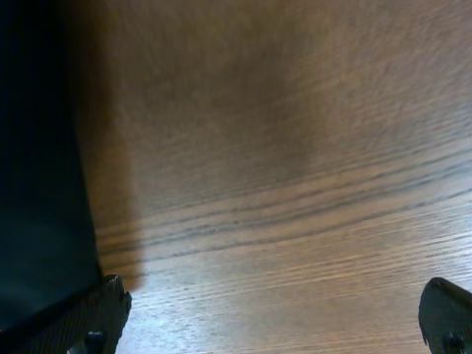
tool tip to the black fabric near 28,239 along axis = 3.4 inches.
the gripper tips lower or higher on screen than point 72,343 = Higher.
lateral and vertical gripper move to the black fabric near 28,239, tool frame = 5.9 inches left, 1.7 inches down.
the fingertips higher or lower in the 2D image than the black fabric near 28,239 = Lower.
